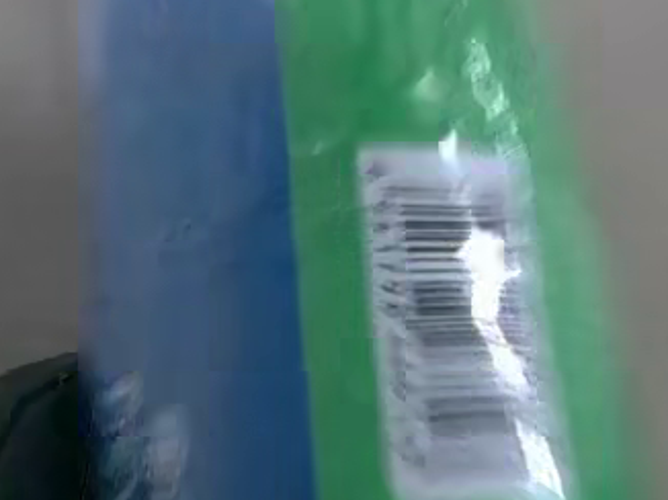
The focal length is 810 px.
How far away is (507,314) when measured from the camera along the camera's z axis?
75 mm

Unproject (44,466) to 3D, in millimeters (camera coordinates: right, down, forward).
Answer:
(-27, 20, 73)

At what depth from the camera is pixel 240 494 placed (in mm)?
70

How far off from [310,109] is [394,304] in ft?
0.08

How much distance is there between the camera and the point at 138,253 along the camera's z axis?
85 millimetres

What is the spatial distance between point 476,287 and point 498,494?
19mm

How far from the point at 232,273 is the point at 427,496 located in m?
0.03

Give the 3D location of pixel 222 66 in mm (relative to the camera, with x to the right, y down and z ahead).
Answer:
(-12, -19, 88)

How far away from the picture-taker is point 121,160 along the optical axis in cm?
8.8

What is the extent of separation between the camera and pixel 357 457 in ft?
0.22

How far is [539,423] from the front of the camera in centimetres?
7.2

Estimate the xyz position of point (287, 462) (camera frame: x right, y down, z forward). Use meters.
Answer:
(-0.004, 0.019, 0.069)

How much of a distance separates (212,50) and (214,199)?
16mm

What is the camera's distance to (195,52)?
8.8cm

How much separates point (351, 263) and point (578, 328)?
0.03 meters

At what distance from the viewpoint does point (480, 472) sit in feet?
0.22

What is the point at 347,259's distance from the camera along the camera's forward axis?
0.08 m
